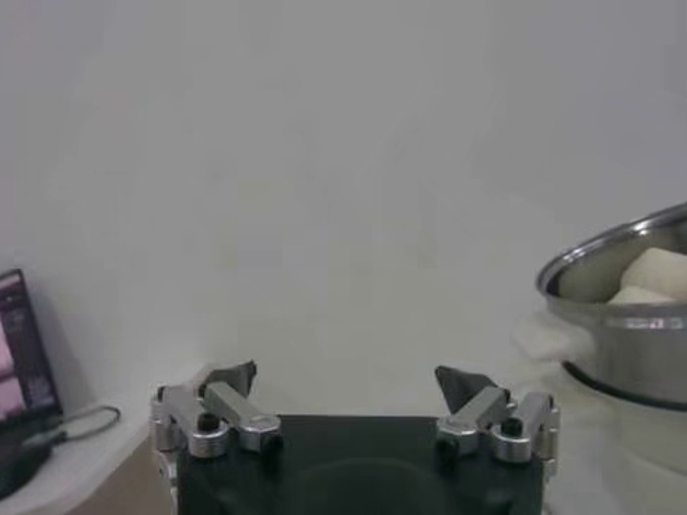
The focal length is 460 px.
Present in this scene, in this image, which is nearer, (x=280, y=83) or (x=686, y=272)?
(x=686, y=272)

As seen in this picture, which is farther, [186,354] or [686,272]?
[186,354]

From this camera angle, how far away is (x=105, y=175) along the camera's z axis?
2.380 feet

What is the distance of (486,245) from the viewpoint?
66.9 centimetres

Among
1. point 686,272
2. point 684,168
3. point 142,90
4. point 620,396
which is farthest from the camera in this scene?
point 142,90

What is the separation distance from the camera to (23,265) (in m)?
0.756

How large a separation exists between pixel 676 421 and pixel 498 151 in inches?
17.08

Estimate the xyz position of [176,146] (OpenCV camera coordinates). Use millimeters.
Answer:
(-259, -173, 706)

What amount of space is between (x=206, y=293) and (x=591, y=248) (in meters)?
0.538

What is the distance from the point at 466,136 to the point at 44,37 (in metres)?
0.675

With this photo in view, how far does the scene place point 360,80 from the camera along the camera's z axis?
66.3cm

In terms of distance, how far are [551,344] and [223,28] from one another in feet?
2.033

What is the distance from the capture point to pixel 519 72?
0.634m

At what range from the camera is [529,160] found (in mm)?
648

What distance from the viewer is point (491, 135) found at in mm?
650

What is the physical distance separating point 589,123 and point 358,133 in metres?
0.315

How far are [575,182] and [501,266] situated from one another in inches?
5.97

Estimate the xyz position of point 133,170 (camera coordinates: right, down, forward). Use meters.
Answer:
(-0.333, -0.139, 0.719)

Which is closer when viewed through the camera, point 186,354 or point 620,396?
point 620,396

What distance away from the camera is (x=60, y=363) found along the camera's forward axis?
0.764 m

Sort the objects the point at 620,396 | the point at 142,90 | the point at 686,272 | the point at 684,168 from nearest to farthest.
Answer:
the point at 620,396 < the point at 686,272 < the point at 684,168 < the point at 142,90

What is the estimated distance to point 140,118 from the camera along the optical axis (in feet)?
2.323

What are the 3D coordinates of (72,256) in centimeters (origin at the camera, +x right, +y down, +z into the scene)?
(-45.1, -0.1, 74.6)
